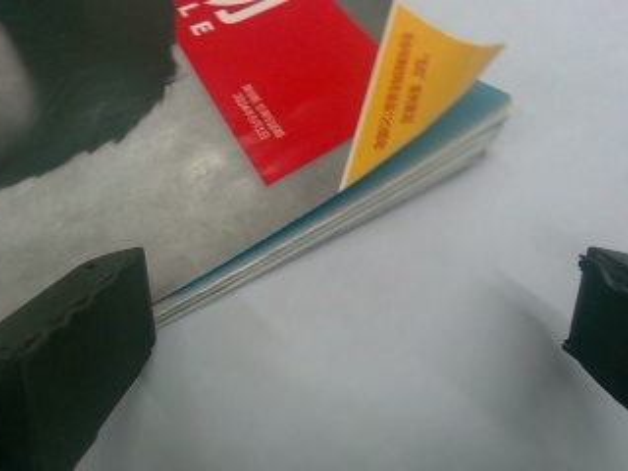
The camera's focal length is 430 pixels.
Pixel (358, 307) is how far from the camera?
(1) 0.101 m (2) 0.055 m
(1) 0.101 m

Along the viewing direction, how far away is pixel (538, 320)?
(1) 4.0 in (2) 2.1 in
(1) 4.0 in

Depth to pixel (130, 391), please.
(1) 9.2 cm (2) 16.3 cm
(1) 9.2 cm

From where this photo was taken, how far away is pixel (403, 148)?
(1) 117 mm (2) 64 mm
(1) 117 mm

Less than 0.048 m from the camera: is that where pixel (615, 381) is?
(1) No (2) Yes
(1) No

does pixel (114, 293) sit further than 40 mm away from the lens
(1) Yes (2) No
(1) Yes

